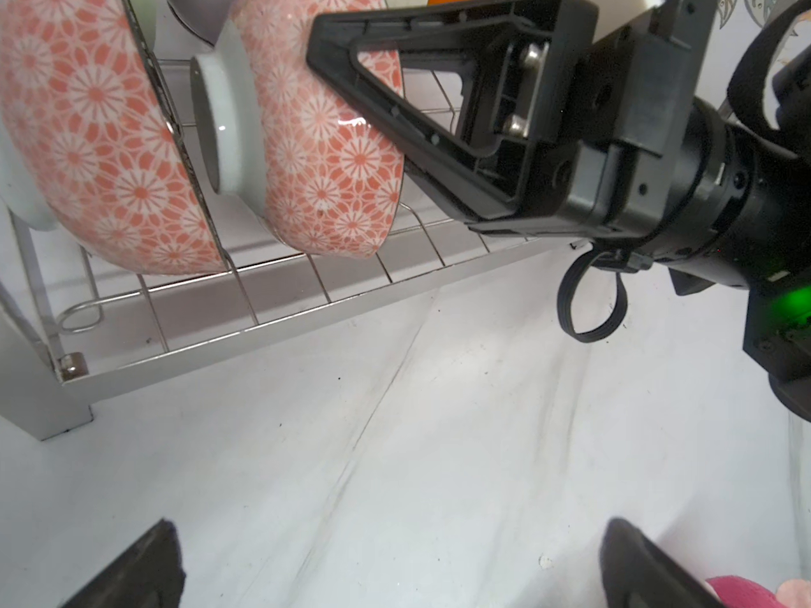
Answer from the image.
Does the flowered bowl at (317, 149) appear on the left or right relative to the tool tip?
left
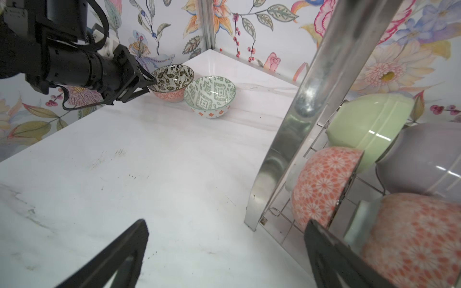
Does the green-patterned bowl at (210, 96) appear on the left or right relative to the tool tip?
left
